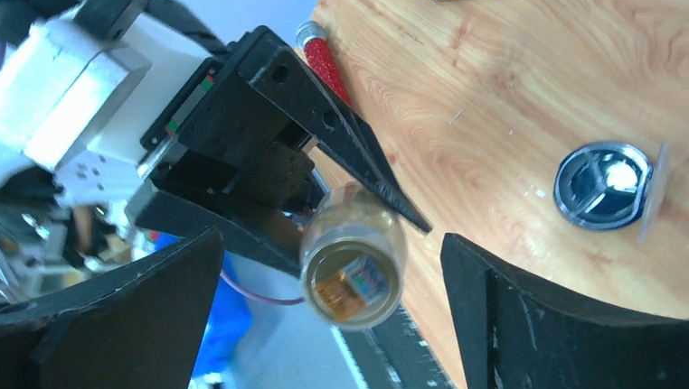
**Out of the point at (161, 216) and the point at (513, 22), which one is the farther away? Reply in plain English.**
The point at (513, 22) is farther.

**Looking at this photo, what's the depth of the point at (309, 290), in centimetres? Reply in plain English.**
Its depth is about 15.3 centimetres.

**Is the point at (33, 191) at a shallower depth than the point at (327, 22)?**
Yes

**What's the length of the vector from the point at (513, 22) to the point at (327, 22), in centimetres? Reply in plain English.**
Estimated: 34.3 centimetres.

**the depth at the point at (581, 249), in centimetres? Reply in plain English.**
It's 33.8 centimetres away.

**What depth does the camera see the point at (657, 142) at, in centimetres? Reply in plain English.**
Depth: 30.4 centimetres.

**Using depth, how far is the point at (309, 290) from the point at (161, 216), in centimetres? Reply in plain English.**
That's roughly 7.2 centimetres.

